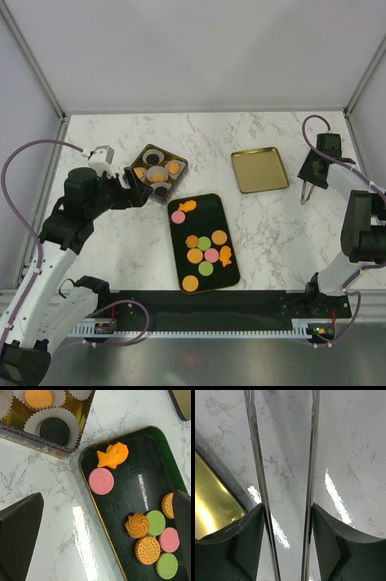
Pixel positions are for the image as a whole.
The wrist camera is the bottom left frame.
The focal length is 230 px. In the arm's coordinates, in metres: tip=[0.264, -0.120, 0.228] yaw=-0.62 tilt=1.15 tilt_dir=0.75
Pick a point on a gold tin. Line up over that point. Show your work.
Gold tin: pixel (12, 428)
Going straight down, the gripper lands at: (50, 511)
Gap right in the image ≈ -0.063 m
Gap up in the image ≈ 0.101 m
Image right, in the arm's axes = (cos(yaw), sin(yaw)) = (cos(-0.62), sin(-0.62)) = (0.814, -0.581)
Image up, in the arm's axes = (-sin(yaw), cos(yaw)) = (0.581, 0.814)
Move = gap right × image right + gap up × image up = -0.063 × (0.814, -0.581) + 0.101 × (0.581, 0.814) = (0.007, 0.119) m
Goal = tip + move = (0.264, -0.120) + (0.007, 0.119) = (0.271, -0.001) m
Distance to move = √(0.007² + 0.119²) = 0.119 m
Lined up before moving (within 0.02 m)? 0.119 ≥ 0.02, so no
